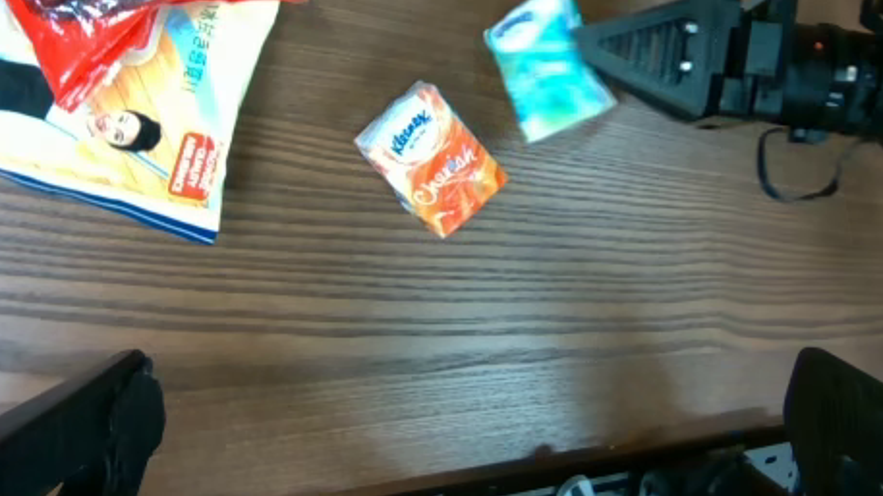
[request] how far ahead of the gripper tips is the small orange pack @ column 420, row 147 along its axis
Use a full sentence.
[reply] The fingertips would draw even with the small orange pack @ column 420, row 147 after a forward move of 228 millimetres.
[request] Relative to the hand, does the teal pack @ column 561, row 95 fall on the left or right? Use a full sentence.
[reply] To line up with the teal pack @ column 561, row 95, the gripper must shift right.
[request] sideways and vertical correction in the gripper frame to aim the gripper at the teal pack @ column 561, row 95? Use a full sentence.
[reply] The alignment correction needed for the teal pack @ column 561, row 95 in gripper coordinates is 51 millimetres right and 49 millimetres down.
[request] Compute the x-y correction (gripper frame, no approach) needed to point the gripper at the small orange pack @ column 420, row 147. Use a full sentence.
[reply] The alignment correction needed for the small orange pack @ column 420, row 147 in the tool frame is 26 millimetres left and 66 millimetres down.
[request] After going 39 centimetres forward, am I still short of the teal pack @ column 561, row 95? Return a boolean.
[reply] false
